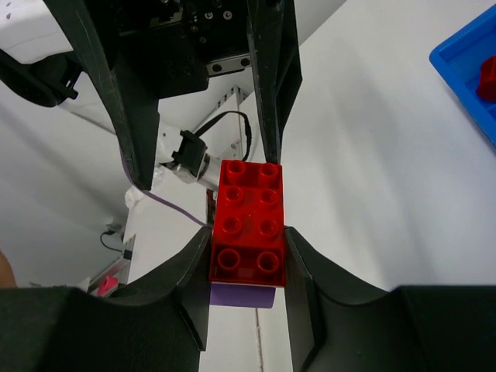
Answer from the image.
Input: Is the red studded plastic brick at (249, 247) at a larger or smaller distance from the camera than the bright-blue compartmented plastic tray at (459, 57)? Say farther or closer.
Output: closer
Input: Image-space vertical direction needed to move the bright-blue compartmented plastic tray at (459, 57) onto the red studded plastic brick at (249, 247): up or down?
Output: down
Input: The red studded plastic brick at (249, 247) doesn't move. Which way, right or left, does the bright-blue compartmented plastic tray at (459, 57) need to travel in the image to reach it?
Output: left
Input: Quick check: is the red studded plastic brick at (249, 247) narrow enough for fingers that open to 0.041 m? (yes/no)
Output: yes
